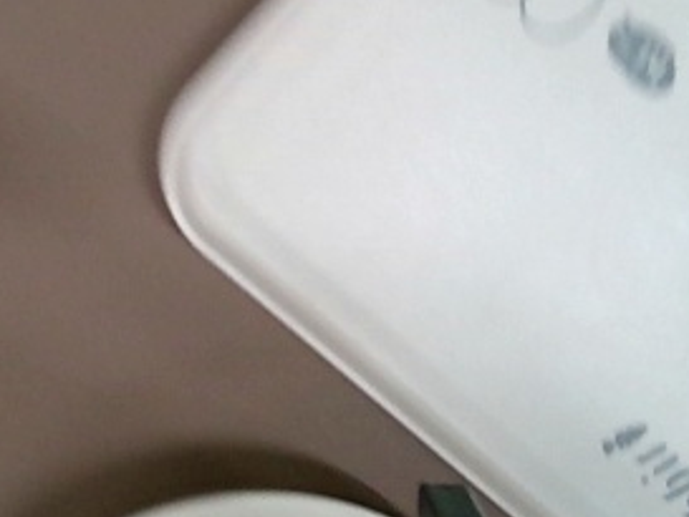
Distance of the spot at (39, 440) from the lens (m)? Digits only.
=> 0.311
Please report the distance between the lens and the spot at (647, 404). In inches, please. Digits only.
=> 14.0
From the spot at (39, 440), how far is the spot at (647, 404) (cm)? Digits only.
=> 20.5
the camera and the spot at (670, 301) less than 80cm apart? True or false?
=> True
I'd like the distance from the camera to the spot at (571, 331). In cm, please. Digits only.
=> 34.2
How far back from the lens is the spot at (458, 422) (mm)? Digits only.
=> 341
